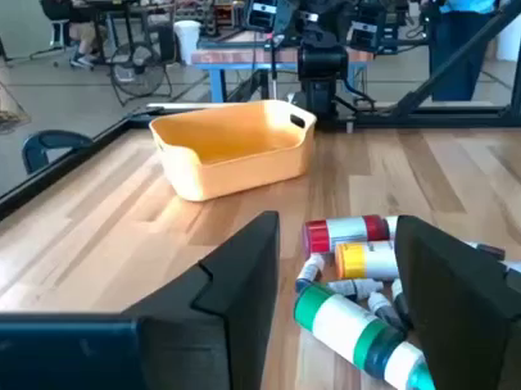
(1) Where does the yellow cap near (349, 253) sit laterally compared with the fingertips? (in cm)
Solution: 2.4 centimetres to the right.
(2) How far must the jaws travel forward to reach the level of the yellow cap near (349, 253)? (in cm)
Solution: The yellow cap near (349, 253) is 20.9 centimetres ahead.
